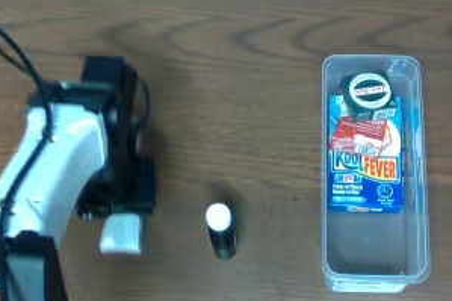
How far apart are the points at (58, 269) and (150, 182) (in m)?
0.33
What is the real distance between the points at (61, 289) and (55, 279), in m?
0.02
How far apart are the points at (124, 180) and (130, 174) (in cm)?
1.5
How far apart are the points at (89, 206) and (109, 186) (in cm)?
5.9
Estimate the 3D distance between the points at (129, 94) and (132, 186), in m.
0.11
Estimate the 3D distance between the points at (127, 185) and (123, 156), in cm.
5.7
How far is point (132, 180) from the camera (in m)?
0.79
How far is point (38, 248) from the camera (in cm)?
47.5
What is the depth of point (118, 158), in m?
0.72
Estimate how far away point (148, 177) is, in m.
0.82
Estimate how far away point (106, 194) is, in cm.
77.3
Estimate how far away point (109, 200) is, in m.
0.79
